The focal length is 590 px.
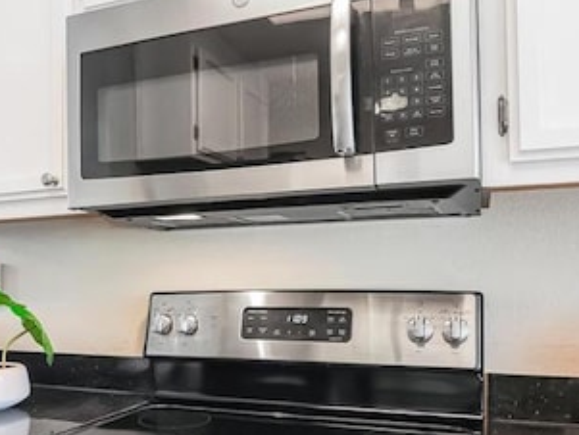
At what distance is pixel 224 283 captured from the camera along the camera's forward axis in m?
1.42

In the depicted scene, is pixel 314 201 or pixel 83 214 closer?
pixel 314 201

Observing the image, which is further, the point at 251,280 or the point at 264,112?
the point at 251,280

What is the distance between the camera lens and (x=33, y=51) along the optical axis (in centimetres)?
129

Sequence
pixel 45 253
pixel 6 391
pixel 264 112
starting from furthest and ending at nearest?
pixel 45 253 → pixel 6 391 → pixel 264 112

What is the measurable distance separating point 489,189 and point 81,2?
0.89 m

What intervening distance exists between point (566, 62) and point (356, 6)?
335mm

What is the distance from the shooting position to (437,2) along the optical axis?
97 cm

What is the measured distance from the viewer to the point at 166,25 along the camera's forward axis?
113cm

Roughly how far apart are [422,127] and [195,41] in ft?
1.45

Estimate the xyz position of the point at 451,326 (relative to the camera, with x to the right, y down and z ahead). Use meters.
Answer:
(0.32, 0.22, 1.18)

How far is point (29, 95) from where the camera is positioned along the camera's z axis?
1280 millimetres

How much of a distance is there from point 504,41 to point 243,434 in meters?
0.83

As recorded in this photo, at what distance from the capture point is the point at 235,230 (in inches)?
56.3

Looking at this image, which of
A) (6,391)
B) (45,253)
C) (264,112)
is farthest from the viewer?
(45,253)

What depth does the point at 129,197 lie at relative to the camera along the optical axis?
112cm

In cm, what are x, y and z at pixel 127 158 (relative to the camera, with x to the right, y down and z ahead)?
(-31, -11, 113)

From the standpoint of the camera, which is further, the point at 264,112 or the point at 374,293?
the point at 374,293

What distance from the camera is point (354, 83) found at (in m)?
0.99

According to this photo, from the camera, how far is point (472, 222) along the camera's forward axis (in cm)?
127

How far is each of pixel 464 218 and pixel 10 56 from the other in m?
1.04

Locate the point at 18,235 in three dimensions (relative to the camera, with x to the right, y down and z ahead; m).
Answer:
(-0.76, 0.05, 1.62)

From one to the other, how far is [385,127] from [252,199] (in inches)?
10.7
